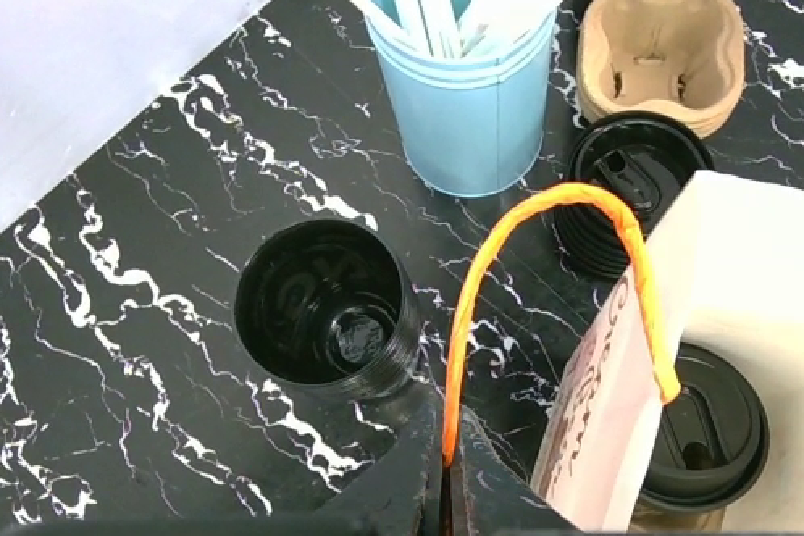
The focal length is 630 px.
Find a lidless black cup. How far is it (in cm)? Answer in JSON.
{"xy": [330, 302], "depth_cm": 39.0}
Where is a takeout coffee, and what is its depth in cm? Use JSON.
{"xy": [636, 167], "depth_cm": 39.5}
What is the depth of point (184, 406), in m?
0.446
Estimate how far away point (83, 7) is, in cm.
40.8
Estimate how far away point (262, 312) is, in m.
0.336
